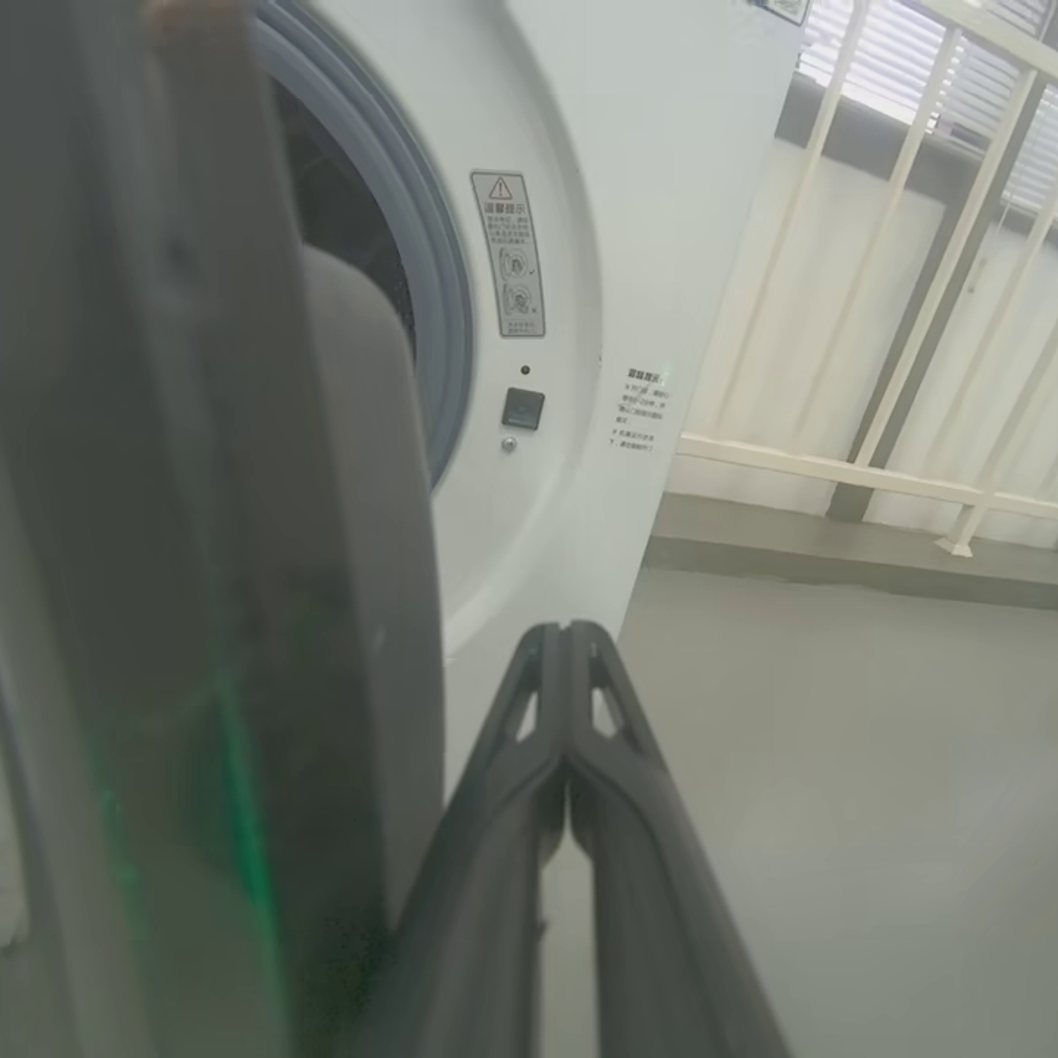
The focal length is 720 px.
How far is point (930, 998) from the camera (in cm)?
69.1
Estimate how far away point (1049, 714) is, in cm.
129.0
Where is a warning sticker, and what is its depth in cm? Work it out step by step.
Position in the image: (498, 185)
Opposite edges: (496, 172), (527, 335)
Size in the image = sqrt((527 - 496)^2 + (335 - 172)^2) = 166 px
Physical size ≈ 8.1 cm
Distance from the camera = focal length * physical size / size in the image = 720 * 8.1 / 166 = 35.1 cm
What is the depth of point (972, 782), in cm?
104.2
